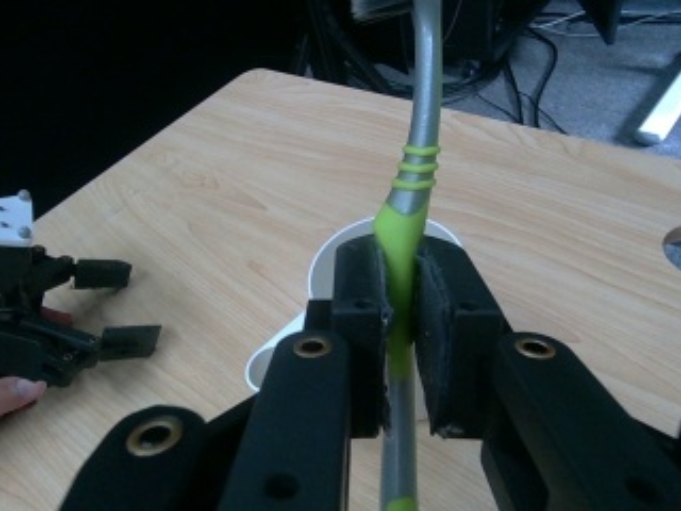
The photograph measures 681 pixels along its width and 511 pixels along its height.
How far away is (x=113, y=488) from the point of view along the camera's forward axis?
50 millimetres

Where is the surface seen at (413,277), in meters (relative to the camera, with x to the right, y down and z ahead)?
(0.016, 0.005, 0.103)

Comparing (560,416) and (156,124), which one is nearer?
(560,416)

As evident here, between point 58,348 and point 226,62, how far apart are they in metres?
1.140

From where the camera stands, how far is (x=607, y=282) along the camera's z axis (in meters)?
0.294

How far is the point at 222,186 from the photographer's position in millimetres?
466

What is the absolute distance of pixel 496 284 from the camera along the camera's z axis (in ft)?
1.027

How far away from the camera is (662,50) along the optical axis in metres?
1.470

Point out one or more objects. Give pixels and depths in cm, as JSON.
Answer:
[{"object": "toothbrush", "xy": [409, 201], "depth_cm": 9.6}]

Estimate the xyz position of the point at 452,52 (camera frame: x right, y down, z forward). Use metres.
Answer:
(0.386, -0.699, 1.578)

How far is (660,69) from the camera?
1406 mm

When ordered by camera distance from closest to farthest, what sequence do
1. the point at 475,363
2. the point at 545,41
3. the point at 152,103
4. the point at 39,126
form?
the point at 475,363, the point at 39,126, the point at 152,103, the point at 545,41

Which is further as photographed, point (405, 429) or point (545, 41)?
point (545, 41)

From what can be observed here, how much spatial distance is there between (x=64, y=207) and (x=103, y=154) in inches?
23.65

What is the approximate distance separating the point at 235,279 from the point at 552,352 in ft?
1.074

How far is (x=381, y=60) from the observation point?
167.5cm

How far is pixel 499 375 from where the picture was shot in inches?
2.78

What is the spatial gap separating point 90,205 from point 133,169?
0.062 metres
